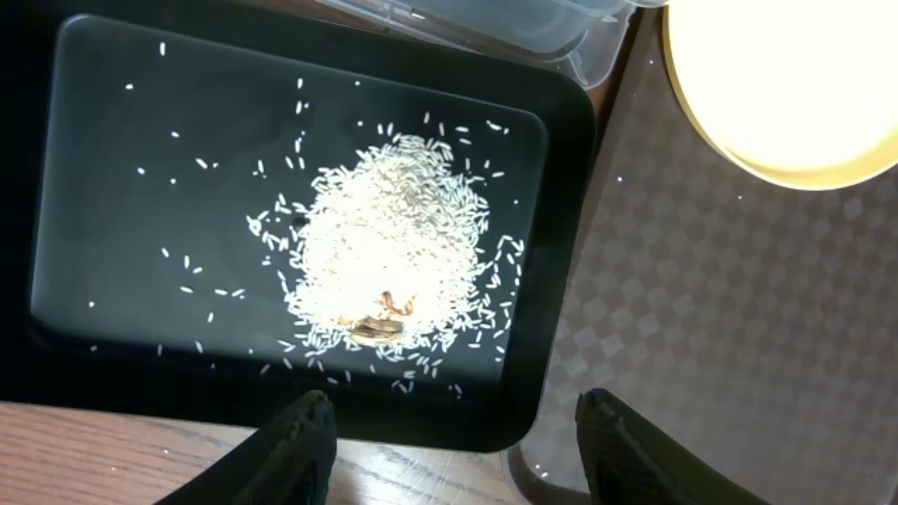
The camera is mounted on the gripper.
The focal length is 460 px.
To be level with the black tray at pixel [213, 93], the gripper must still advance 0.16 m.
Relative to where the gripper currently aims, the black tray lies 0.12 m left and 0.04 m up.
